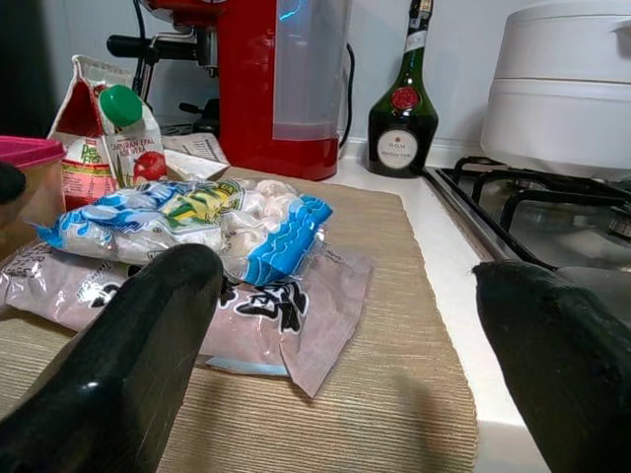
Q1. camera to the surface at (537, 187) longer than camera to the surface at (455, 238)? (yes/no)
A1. yes

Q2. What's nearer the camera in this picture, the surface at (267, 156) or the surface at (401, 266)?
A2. the surface at (401, 266)

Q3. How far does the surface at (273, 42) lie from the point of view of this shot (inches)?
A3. 17.0 inches

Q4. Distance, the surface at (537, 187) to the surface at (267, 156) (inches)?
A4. 12.1 inches

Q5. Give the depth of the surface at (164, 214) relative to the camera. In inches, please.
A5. 7.0 inches

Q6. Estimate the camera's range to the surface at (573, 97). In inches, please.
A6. 15.7 inches

